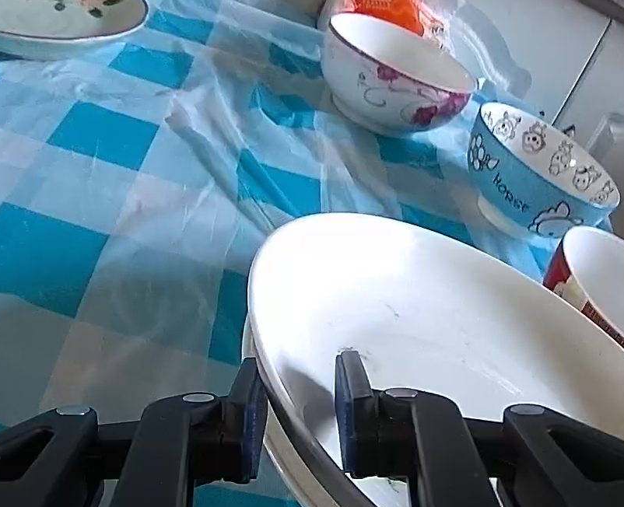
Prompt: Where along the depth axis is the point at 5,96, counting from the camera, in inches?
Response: 11.7

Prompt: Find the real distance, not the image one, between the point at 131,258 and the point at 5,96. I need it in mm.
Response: 148

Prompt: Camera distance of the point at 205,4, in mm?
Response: 509

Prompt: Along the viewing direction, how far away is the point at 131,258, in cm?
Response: 25.0

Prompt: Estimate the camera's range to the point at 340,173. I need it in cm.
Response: 36.7

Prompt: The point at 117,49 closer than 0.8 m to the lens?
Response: yep

